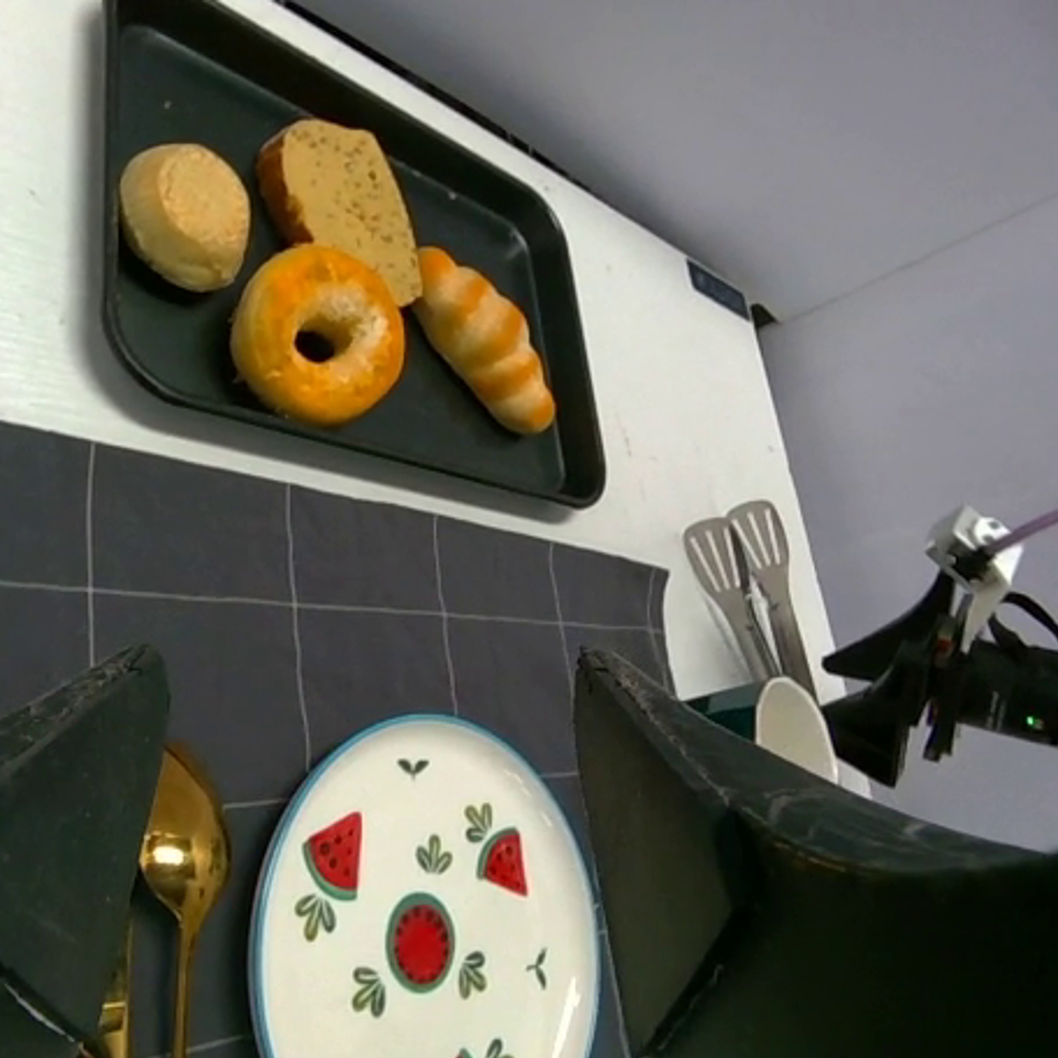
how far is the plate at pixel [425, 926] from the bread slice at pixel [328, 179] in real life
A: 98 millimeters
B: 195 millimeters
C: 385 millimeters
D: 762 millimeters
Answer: C
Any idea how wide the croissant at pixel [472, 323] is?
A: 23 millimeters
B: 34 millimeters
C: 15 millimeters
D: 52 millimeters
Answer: D
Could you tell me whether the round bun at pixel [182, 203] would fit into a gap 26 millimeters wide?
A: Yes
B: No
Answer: B
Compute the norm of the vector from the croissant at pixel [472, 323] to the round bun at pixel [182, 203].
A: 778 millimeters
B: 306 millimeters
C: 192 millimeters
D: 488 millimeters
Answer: C
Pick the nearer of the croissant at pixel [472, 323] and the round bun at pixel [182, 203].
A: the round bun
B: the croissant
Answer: A
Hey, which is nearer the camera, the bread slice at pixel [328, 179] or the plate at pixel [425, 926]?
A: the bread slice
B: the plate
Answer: B
